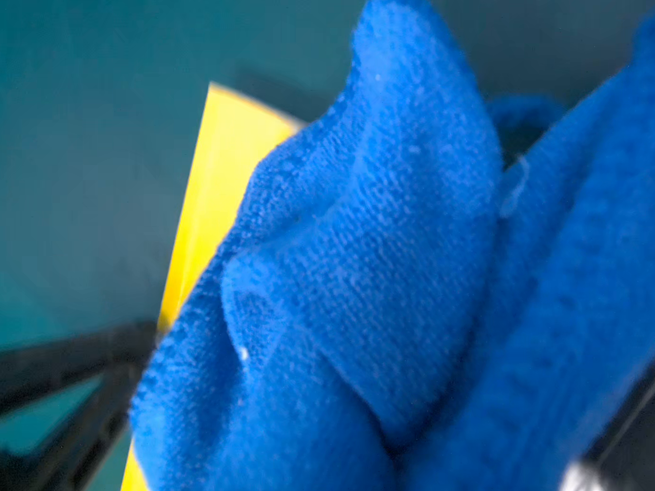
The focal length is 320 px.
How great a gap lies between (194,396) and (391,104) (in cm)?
7.9

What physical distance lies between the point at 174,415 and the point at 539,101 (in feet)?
0.387

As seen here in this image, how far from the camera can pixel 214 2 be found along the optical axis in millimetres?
118

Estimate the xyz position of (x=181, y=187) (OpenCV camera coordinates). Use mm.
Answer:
(-56, -22, 135)

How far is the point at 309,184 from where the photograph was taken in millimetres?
82

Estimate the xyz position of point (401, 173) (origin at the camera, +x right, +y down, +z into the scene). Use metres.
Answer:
(0.016, -0.014, 0.067)

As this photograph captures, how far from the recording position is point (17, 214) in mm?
192

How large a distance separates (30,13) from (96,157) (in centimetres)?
7.0

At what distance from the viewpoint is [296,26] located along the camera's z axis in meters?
0.104

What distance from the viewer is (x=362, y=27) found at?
0.232ft

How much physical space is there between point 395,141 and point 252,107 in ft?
0.222

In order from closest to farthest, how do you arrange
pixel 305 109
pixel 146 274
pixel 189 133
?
1. pixel 305 109
2. pixel 189 133
3. pixel 146 274

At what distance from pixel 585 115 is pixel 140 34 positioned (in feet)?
0.510

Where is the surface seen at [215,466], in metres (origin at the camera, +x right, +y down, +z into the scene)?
(-0.025, 0.047, 0.077)

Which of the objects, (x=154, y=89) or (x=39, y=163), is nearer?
(x=154, y=89)

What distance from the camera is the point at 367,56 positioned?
0.071 meters

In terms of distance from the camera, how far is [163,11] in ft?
0.423

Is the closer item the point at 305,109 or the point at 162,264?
the point at 305,109

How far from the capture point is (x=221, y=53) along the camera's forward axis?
0.118 m

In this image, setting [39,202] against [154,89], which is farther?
[39,202]

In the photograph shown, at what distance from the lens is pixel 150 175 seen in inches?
5.61

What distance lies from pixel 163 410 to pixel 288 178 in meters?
0.061

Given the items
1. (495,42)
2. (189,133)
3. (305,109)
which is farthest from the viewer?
(189,133)
